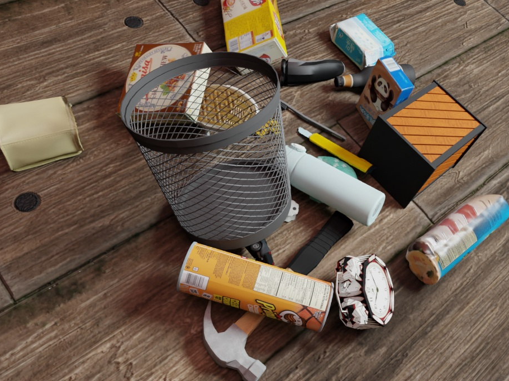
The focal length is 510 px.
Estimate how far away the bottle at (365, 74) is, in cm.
112.0
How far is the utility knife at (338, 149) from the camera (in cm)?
100.4
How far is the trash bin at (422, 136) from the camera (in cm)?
99.7
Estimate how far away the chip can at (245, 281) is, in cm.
75.5
